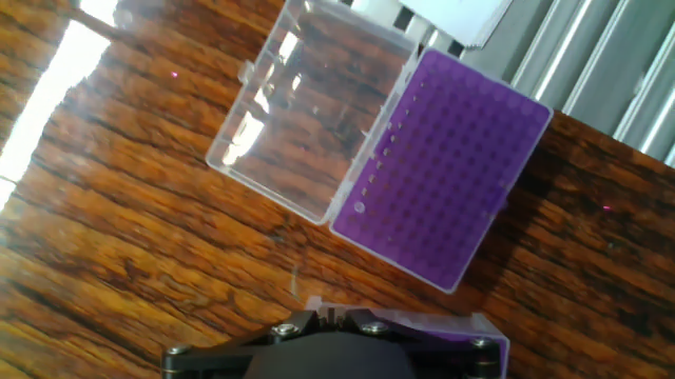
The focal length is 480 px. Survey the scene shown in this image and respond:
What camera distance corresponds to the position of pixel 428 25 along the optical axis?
0.32 metres

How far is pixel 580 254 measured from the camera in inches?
12.63

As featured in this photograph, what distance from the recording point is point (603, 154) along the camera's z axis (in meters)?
0.32

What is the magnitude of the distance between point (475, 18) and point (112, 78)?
0.24 meters

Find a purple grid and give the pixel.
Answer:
(443, 180)

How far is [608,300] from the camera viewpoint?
0.32 meters

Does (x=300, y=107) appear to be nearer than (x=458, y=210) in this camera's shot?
No

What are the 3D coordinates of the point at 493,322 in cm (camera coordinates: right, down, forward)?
(10.3, 9.3, 32.3)

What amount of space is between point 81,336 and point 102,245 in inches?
2.52

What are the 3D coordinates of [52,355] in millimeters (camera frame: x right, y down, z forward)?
(-197, 117, 326)

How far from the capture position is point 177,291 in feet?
1.06

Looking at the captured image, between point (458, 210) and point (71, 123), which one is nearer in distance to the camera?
point (458, 210)

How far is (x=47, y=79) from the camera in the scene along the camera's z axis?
31.9cm

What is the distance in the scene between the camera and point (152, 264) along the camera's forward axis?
1.063 feet

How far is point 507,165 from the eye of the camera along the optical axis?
0.28 m

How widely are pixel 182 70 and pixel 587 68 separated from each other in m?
0.27

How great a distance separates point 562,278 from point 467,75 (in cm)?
15.5
